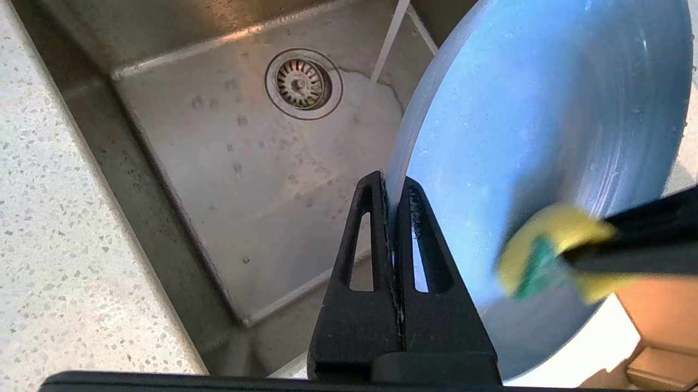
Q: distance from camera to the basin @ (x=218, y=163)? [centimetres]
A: 49 cm
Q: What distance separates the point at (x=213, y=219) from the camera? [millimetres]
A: 474 mm
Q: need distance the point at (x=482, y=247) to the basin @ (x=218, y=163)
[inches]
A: 16 in
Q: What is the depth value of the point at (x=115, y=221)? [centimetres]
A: 24 cm
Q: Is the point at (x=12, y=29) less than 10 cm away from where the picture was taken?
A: no
